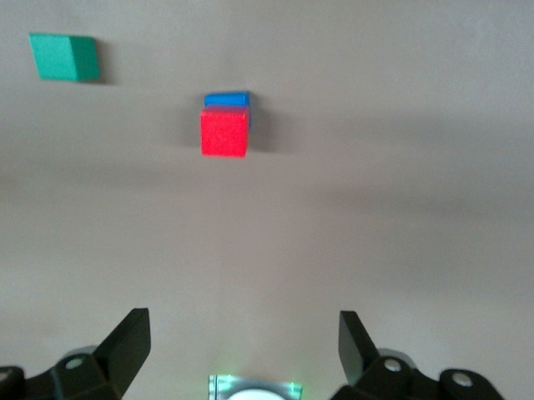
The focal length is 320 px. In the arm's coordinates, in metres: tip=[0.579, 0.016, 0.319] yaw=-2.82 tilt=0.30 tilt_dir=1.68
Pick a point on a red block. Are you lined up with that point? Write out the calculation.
Red block: at (223, 124)
Spot straight below the gripper: (274, 153)
Offset right in the image ≈ -0.052 m
Offset up in the image ≈ 0.056 m
Image right, in the arm's axes = (cos(yaw), sin(yaw)) = (cos(-2.82), sin(-2.82)) = (-0.949, -0.316)
Image up, in the arm's axes = (-sin(yaw), cos(yaw)) = (0.316, -0.949)
Move = offset right × image right + offset up × image up = -0.052 × (-0.949, -0.316) + 0.056 × (0.316, -0.949) = (0.067, -0.037) m
New position = tip + move = (0.579, 0.016) + (0.067, -0.037) = (0.646, -0.021) m
Length of the move = √(0.067² + (-0.037)²) = 0.077 m
Lined up (within 0.02 m)? 0.077 ≥ 0.02, so no
